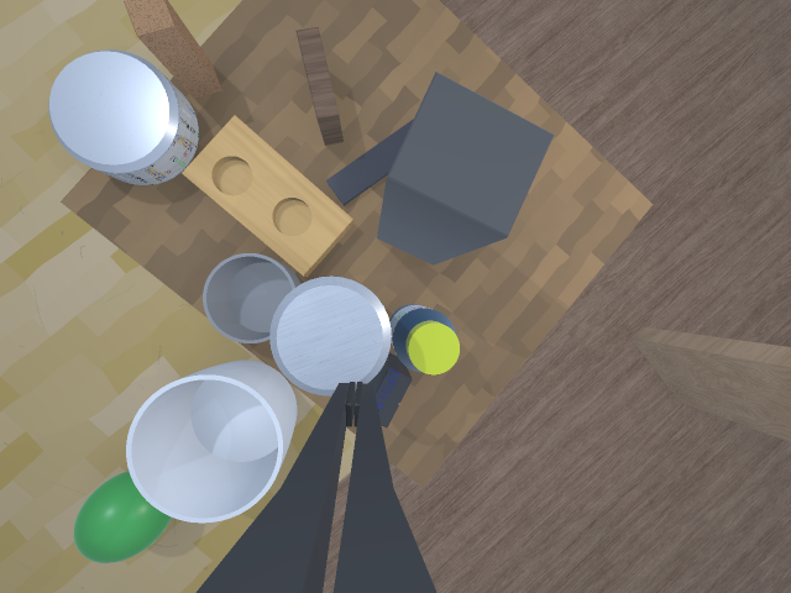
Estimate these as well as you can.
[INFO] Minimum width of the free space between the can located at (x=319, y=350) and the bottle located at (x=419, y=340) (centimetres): 0.8
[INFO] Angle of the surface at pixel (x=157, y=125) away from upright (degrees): 90
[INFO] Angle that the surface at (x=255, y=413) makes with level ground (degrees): 0
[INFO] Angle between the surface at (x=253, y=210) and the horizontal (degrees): 0
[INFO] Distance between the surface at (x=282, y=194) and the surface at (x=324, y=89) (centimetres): 7.9
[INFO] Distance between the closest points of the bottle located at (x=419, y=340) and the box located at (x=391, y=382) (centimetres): 0.6
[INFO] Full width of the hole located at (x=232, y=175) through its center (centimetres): 3.0
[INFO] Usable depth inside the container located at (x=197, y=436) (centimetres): 5.9
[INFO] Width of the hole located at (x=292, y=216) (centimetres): 3.0
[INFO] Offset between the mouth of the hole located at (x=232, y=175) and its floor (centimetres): 0.8
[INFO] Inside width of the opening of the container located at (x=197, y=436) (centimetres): 8.9
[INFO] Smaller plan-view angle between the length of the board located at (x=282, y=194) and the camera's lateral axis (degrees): 41
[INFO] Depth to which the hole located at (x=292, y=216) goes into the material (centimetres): 0.8
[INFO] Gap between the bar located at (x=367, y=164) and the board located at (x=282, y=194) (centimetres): 0.5
